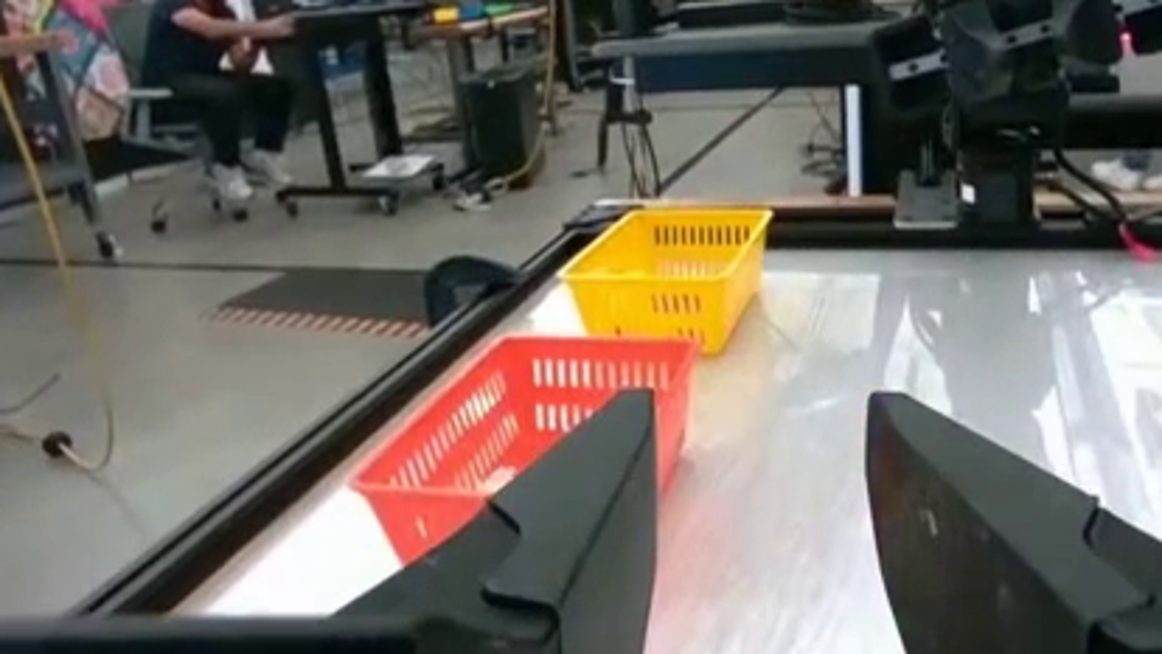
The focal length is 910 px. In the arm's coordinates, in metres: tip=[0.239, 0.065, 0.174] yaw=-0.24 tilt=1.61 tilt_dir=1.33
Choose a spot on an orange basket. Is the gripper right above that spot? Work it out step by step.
Orange basket: pixel (540, 380)
Where the gripper would land: below the image
Gap right in the image ≈ -0.099 m
Gap up in the image ≈ 0.347 m
Image right, in the arm's axes = (cos(yaw), sin(yaw)) = (cos(-0.24), sin(-0.24)) = (0.971, -0.238)
Image up, in the arm's axes = (-sin(yaw), cos(yaw)) = (0.238, 0.971)
Move = gap right * image right + gap up * image up = -0.099 * (0.971, -0.238) + 0.347 * (0.238, 0.971) = (-0.014, 0.360) m
New position = tip + move = (0.239, 0.065) + (-0.014, 0.360) = (0.225, 0.425) m
Length of the move = sqrt((-0.014)^2 + 0.360^2) = 0.360 m
Lined up (within 0.02 m)? 0.360 >= 0.02, so no
